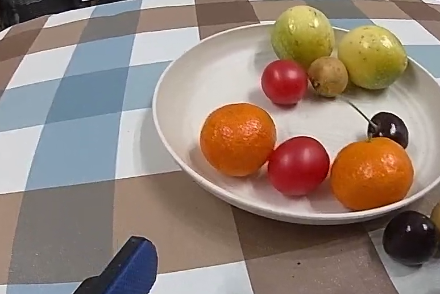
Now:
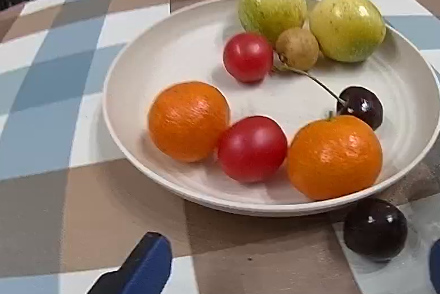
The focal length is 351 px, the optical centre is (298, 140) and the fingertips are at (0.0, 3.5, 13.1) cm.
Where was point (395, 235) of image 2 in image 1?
[429, 242]
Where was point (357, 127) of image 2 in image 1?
[393, 147]
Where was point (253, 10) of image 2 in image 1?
[288, 38]
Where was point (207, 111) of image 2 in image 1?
[260, 131]
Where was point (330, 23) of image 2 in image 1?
[358, 53]
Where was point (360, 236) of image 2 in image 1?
[398, 243]
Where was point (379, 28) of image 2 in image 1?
[402, 59]
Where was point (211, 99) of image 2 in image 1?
[262, 120]
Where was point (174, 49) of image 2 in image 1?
[211, 71]
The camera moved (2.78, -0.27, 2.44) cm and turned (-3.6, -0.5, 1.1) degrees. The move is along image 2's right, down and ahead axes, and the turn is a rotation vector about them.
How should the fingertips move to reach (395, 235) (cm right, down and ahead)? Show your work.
In image 1: (429, 242)
Lens distortion: too large to triangulate
Estimated depth: about 16.0 cm
Right of the camera: about 4.7 cm
Down from the camera: about 4.6 cm
Offset = (right, down, depth) - fingertips = (4.7, 4.6, 16.0) - (0.0, 3.5, 13.1) = (4.7, 1.1, 2.9) cm
Between the fingers? no
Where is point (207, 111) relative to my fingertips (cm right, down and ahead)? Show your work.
In image 1: (260, 131)
Lens distortion: small
Without the rotation = (260, 131) rotated by (3.6, 0.5, -1.1) degrees = (263, 110)
Parallax in x = 263 - 207 = 56 px
Pixels from centre = 263 - 298 = -35 px
Depth = (focal length * move right - pixels from centre * move ahead) / parallax = (351 * 2.78 - (-35) * 2.44) / 56 = (975.78 - (-85.4)) / 56 = 1061.18 / 56 = 18.9 cm
Right of the camera = (x - centre x) * depth / focal length = (207 - 298) * 18.9 / 351 = -4.9 cm
Down from the camera = (y - centre y) * depth / focal length = (111 - 140) * 18.9 / 351 = -1.6 cm
Offset = (right, down, depth) - fingertips = (-4.9, -1.6, 18.9) - (0.0, 3.5, 13.1) = (-4.9, -5.1, 5.8) cm
Between the fingers? no
